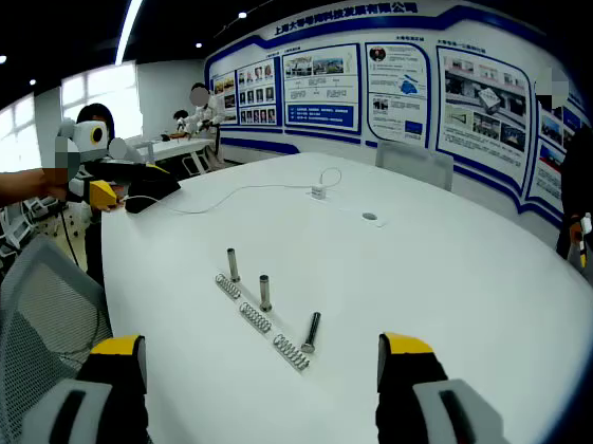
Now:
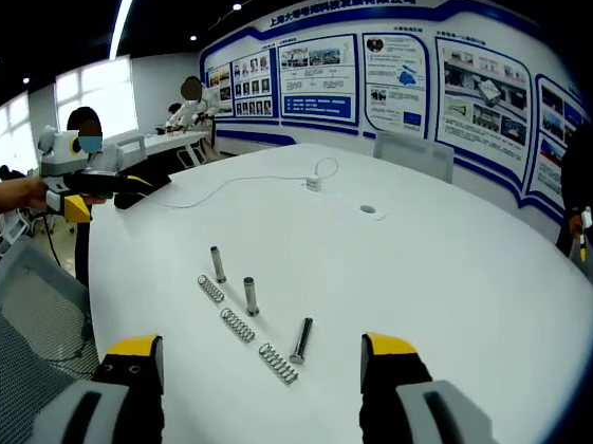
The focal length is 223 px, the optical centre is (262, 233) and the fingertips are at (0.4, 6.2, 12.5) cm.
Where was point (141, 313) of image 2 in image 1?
[158, 309]
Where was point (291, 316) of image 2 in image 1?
[301, 311]
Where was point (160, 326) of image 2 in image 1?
[177, 321]
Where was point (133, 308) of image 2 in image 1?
[151, 304]
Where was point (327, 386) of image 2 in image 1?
[337, 372]
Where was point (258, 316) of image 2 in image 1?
[271, 311]
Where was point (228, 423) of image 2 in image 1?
[245, 407]
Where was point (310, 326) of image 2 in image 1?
[318, 319]
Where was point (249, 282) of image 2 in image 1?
[265, 279]
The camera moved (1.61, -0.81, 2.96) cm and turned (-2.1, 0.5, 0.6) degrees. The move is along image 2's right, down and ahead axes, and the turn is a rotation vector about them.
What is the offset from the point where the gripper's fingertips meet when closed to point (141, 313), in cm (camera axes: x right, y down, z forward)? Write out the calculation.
Match in image 1: (158, 309)
Lens distortion: too large to triangulate
Estimated depth ≈ 26.8 cm
Right of the camera ≈ -17.2 cm
Down from the camera ≈ 11.3 cm
Offset = (right, down, depth) - fingertips = (-17.2, 11.3, 26.8) - (0.4, 6.2, 12.5) = (-17.6, 5.1, 14.3) cm
Between the fingers? no
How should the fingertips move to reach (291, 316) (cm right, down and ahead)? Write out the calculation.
Match in image 1: (301, 311)
Lens distortion: small
With the camera's turn undone = (301, 311) rotated by (2.1, -0.5, -0.6) degrees = (299, 301)
Disparity in y = 301 - 316 = -15 px
Pixels from centre = 301 - 233 = 68 px
Depth = (focal length * move down - pixels from centre * move ahead) / disparity = (223 * (-0.81) - 68 * 2.96) / (-15) = (-180.63 - 201.28) / (-15) = -381.91 / (-15) = 25.5 cm
Right of the camera ≈ 3.4 cm
Down from the camera ≈ 10.0 cm
Offset = (right, down, depth) - fingertips = (3.4, 10.0, 25.5) - (0.4, 6.2, 12.5) = (3.0, 3.8, 13.0) cm
Between the fingers? no
